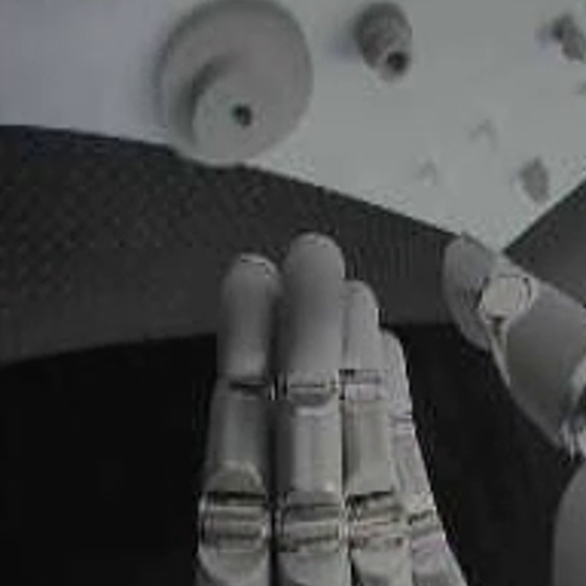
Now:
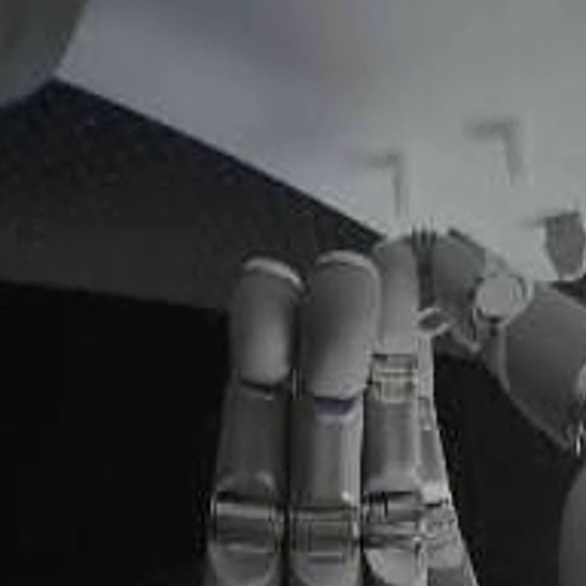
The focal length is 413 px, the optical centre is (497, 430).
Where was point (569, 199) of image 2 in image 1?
[530, 153]
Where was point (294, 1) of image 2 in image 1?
[375, 100]
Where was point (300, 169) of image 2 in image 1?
[375, 191]
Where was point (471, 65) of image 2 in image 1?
[460, 102]
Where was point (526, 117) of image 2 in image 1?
[493, 116]
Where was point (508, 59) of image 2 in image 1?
[478, 91]
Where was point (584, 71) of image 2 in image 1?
[517, 80]
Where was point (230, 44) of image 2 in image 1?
[342, 129]
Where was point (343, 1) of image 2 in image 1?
[397, 94]
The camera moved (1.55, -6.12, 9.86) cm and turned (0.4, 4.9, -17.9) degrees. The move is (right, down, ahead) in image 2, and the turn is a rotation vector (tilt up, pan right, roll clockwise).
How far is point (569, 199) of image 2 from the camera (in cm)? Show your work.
In image 1: (530, 153)
Lens distortion: too large to triangulate
Estimated depth ≈ 17.6 cm
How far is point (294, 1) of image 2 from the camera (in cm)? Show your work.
In image 1: (375, 100)
Lens distortion: too large to triangulate
Estimated depth ≈ 6.8 cm
